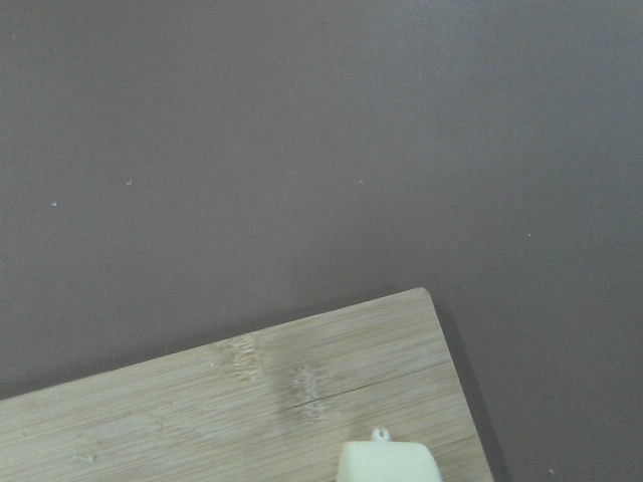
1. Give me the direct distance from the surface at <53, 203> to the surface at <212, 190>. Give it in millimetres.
About 77 mm.
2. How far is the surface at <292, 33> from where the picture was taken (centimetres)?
About 26.1 cm.
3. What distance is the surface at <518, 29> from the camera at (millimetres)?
About 272 mm.
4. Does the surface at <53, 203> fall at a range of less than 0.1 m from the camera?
No.
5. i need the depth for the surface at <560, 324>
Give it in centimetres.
About 22.7 cm.
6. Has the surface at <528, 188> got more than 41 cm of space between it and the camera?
No.
